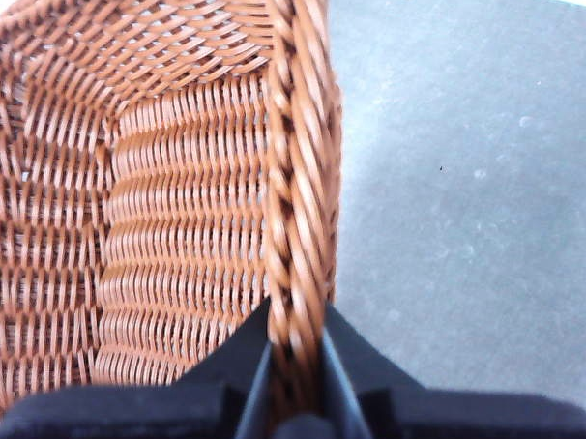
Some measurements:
Depth estimate for the point at (437, 297), please. Answer: 42.2 centimeters.
Depth estimate for the point at (281, 401), please. Answer: 9.5 centimeters.
Depth estimate for the point at (528, 255), please. Answer: 42.0 centimeters.
Depth estimate for the point at (500, 196), please. Answer: 45.0 centimeters.
Depth estimate for the point at (356, 432), please. Answer: 7.8 centimeters.
Depth estimate for the point at (543, 264), please. Answer: 41.3 centimeters.
what depth is the point at (400, 349) at Answer: 41.0 centimeters.
I need the actual distance from the point at (500, 196) to the point at (400, 349), not the on-screen one. Answer: 18.9 centimeters.
